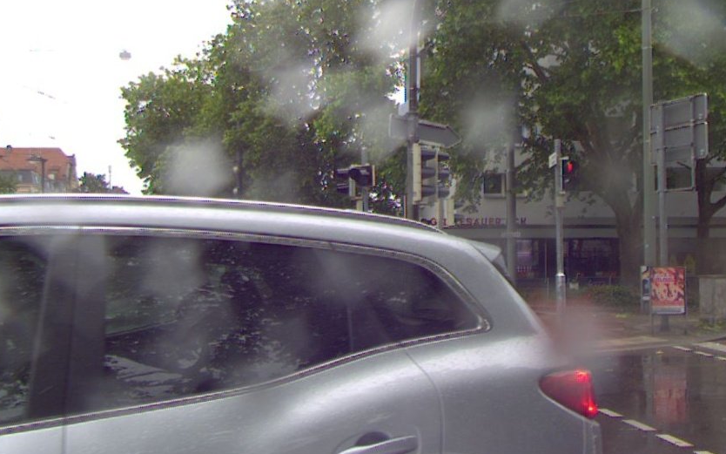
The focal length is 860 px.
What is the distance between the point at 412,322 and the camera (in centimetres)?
244

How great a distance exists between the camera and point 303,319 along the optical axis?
2.44 m

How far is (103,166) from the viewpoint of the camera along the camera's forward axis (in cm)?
218

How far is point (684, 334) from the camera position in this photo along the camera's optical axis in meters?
15.7

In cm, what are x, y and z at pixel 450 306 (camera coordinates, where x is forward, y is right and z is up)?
(260, 26, -23)

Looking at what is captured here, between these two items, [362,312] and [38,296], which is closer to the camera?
[38,296]

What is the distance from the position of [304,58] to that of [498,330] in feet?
178

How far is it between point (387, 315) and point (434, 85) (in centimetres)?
3041

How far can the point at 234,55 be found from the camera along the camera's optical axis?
56492 millimetres

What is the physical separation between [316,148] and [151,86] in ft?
73.1

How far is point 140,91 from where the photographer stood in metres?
68.3

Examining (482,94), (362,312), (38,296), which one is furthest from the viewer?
(482,94)

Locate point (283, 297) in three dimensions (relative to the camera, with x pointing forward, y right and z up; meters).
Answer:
(2.35, -0.22, -0.19)

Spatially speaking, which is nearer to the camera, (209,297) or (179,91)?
(209,297)

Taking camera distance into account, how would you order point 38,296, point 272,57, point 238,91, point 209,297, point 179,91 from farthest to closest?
1. point 179,91
2. point 238,91
3. point 272,57
4. point 209,297
5. point 38,296

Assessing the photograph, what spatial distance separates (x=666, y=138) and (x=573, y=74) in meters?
12.9

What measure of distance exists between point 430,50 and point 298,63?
2513cm

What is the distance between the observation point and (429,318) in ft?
8.07

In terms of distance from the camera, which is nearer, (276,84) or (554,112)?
(554,112)

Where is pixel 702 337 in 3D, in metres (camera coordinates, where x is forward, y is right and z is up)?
(15.18, 5.96, -1.87)

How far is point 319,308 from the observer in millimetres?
2388

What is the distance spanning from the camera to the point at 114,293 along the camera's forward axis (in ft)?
6.77

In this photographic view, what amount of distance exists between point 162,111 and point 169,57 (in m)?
4.55
